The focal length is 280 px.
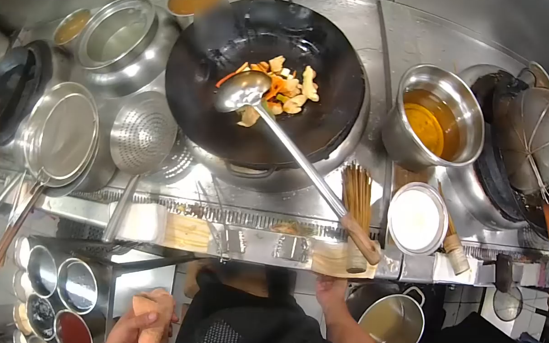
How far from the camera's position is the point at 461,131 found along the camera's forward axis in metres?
0.60

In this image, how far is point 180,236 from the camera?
0.68 meters

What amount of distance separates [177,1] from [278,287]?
1.35 meters

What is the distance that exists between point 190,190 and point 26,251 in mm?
615

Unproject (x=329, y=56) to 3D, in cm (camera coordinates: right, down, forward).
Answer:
(14.2, -28.5, 64.2)

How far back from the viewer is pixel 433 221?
0.62m

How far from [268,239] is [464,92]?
618 mm

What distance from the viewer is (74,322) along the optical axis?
0.55 metres

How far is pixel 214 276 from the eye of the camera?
139.6cm

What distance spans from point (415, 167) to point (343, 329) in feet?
1.43

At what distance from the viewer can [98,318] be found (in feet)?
2.07

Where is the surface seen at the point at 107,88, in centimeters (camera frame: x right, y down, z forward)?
(-57.8, -31.0, 83.2)

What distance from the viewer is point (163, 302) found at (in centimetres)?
42.9

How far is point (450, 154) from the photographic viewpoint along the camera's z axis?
2.011 ft

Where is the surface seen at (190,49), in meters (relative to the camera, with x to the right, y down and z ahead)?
(-0.190, -0.294, 0.596)

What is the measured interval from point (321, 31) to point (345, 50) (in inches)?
3.14

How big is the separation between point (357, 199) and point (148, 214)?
1.715ft

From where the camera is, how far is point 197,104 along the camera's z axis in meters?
0.60
